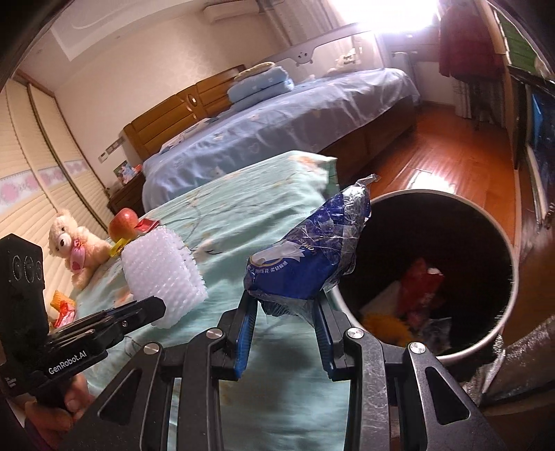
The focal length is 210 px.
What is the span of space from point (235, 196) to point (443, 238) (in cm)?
32.2

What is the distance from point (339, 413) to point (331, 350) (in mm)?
72

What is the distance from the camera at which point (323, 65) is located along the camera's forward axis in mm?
1561

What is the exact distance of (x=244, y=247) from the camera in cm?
23.1

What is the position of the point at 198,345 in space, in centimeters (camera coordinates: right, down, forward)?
(-3.2, 4.1, 7.0)

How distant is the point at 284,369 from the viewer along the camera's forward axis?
0.407 feet

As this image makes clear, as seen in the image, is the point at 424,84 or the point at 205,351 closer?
the point at 205,351

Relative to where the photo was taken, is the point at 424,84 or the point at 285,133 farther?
the point at 424,84

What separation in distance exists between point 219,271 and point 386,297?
9.10 inches

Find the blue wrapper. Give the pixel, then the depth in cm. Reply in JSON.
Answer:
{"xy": [305, 253], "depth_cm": 10.4}

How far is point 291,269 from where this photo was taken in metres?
0.10

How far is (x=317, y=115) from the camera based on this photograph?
72.3cm

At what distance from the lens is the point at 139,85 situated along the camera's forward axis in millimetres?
1612

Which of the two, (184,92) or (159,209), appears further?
(184,92)

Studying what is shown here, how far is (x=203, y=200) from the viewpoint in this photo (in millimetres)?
396

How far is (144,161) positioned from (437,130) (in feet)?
9.54

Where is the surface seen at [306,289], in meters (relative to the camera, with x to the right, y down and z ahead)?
(0.011, 0.024, 0.099)

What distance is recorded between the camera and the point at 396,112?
3.412ft
